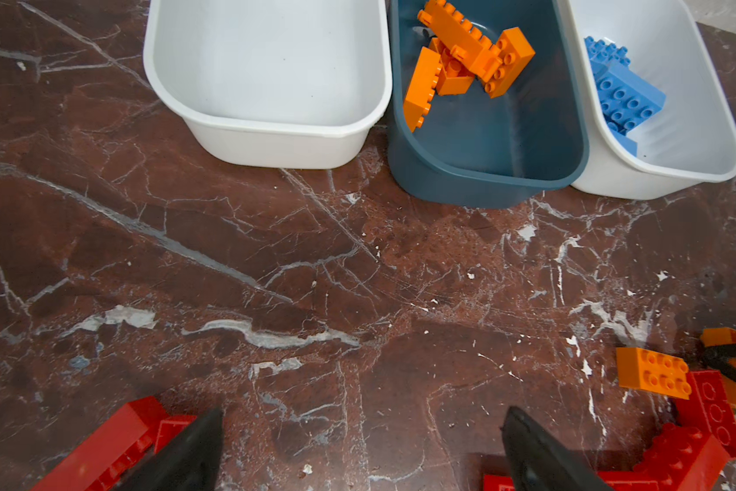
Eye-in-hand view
The white tub seen at <272, 75> sits, compared with the larger orange brick seen at <654, 372>, to the left in the photo.
Toward the white tub seen at <272, 75>, the larger orange brick seen at <654, 372> must move in the image in this vertical direction: up.
